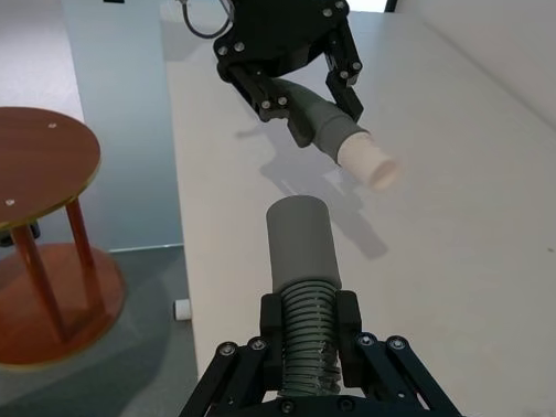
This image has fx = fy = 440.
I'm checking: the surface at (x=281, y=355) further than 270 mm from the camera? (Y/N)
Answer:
N
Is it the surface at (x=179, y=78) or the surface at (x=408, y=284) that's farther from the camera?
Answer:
Out of the surface at (x=179, y=78) and the surface at (x=408, y=284), the one further from the camera is the surface at (x=179, y=78).
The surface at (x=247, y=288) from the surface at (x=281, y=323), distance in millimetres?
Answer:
The 3D distance between the surface at (x=247, y=288) and the surface at (x=281, y=323) comes to 162 mm.
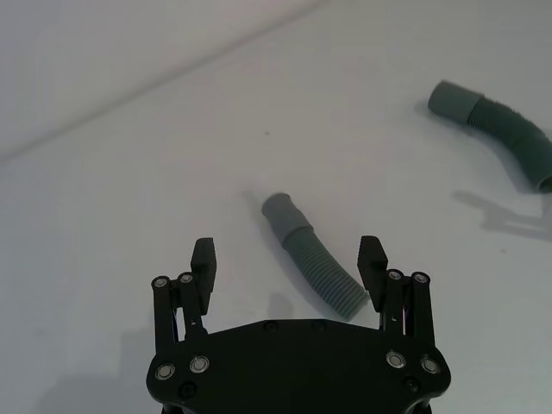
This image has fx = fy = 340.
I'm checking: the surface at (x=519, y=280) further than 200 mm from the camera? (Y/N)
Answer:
Y
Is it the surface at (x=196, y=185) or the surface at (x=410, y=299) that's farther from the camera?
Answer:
Out of the surface at (x=196, y=185) and the surface at (x=410, y=299), the one further from the camera is the surface at (x=196, y=185).
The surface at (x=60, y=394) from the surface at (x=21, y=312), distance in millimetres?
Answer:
The 3D distance between the surface at (x=60, y=394) and the surface at (x=21, y=312) comes to 95 mm.
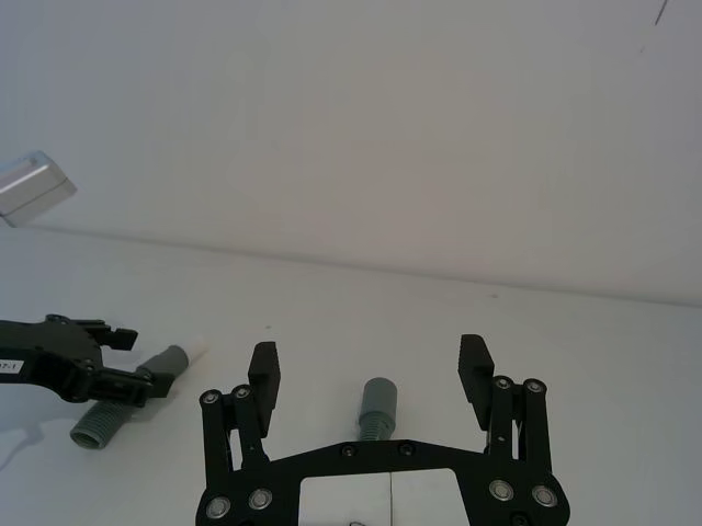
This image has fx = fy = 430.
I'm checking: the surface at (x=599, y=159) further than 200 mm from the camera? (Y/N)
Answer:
Y
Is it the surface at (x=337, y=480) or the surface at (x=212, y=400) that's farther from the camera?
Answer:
Out of the surface at (x=337, y=480) and the surface at (x=212, y=400), the one further from the camera is the surface at (x=212, y=400).
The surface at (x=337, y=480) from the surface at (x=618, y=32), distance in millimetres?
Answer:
The 3D distance between the surface at (x=337, y=480) and the surface at (x=618, y=32) comes to 528 mm.
